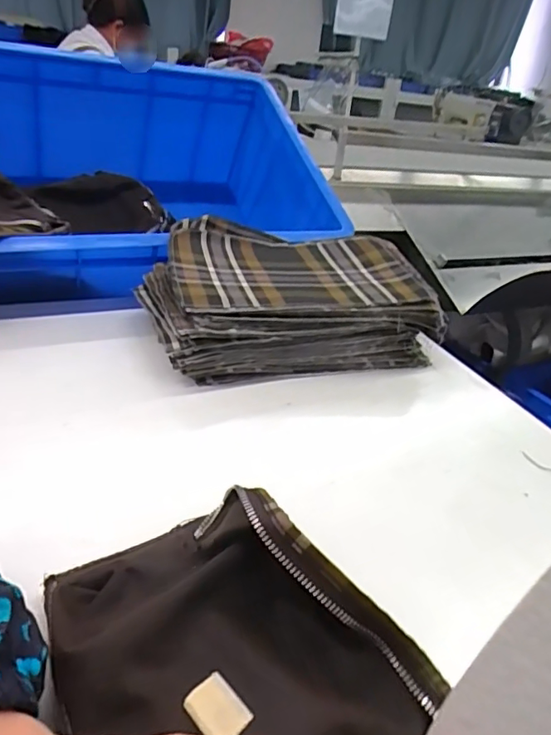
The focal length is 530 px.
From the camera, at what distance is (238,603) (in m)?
0.263

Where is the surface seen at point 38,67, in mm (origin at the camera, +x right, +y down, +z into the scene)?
(-301, -381, 678)

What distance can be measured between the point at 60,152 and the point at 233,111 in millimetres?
275

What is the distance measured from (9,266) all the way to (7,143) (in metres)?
0.348

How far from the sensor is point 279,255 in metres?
0.595

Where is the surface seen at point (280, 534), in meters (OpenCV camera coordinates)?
(0.002, 0.082, 0.260)

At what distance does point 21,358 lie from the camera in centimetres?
47.5

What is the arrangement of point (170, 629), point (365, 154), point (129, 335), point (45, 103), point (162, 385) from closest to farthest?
1. point (170, 629)
2. point (162, 385)
3. point (129, 335)
4. point (45, 103)
5. point (365, 154)

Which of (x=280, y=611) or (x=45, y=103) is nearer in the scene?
(x=280, y=611)

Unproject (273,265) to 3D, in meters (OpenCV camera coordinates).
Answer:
(-0.002, -0.107, 0.564)

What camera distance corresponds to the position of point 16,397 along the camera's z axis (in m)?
0.435

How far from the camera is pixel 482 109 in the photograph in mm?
2418

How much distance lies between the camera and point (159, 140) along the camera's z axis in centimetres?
85.4

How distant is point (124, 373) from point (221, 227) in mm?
210

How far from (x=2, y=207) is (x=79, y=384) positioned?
10.68 inches

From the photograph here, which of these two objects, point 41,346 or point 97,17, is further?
point 97,17

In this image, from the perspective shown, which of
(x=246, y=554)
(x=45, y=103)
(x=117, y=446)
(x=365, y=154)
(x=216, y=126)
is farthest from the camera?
(x=365, y=154)

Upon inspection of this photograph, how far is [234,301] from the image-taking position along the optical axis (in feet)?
1.579

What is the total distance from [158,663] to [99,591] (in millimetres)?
64

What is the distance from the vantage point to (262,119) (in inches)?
32.92

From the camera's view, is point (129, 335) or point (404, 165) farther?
point (404, 165)

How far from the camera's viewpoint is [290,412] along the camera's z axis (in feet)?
1.536

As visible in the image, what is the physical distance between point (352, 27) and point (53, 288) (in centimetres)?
184.6
